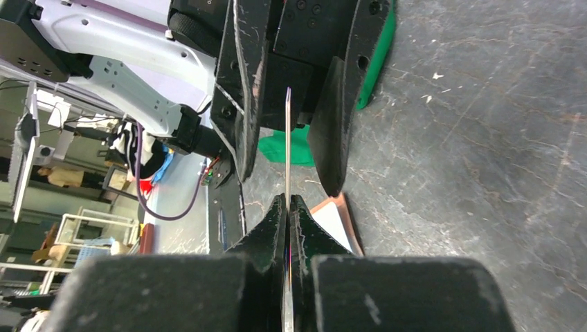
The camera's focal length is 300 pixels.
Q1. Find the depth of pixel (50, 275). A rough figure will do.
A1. 353 centimetres.

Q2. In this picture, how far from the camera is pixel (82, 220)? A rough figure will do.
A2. 434 centimetres.

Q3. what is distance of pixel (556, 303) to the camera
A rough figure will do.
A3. 18 centimetres.

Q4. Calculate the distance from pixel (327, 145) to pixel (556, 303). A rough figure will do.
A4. 17 centimetres.

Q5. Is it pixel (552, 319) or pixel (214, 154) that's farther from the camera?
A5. Pixel (214, 154).

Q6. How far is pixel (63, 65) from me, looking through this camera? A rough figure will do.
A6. 34 centimetres.

